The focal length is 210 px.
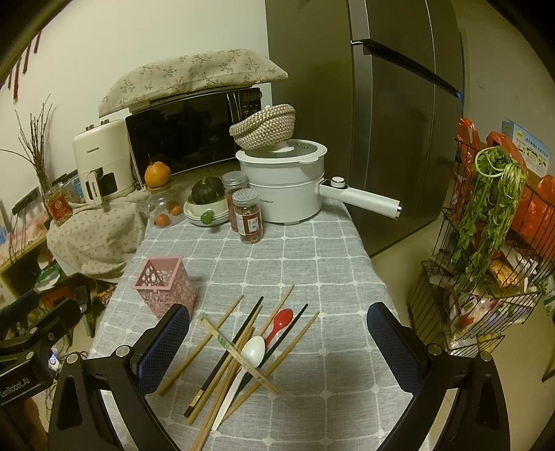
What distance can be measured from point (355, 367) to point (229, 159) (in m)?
0.685

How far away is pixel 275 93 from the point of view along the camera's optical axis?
2.665ft

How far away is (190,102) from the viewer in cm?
50.3

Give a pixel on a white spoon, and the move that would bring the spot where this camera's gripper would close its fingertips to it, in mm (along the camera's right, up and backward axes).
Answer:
[248,357], offset (-45, -124, -142)

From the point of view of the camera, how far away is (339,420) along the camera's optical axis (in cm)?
19.8

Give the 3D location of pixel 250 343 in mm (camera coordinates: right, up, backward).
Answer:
(-42, -144, -284)

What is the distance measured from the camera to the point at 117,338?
0.295 metres

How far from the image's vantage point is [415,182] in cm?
72.8

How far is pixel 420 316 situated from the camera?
52.1 centimetres

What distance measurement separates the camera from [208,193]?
0.541m

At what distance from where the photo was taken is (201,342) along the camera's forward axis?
305 mm

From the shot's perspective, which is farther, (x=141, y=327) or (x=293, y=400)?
(x=141, y=327)

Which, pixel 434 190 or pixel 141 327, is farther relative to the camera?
pixel 434 190

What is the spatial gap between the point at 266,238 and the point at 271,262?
8.5 centimetres

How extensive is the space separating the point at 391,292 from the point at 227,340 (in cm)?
65.7

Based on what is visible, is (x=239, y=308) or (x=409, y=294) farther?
(x=409, y=294)

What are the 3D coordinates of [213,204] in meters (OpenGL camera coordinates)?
(-0.167, 0.101, -0.521)

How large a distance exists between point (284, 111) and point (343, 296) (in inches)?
16.81
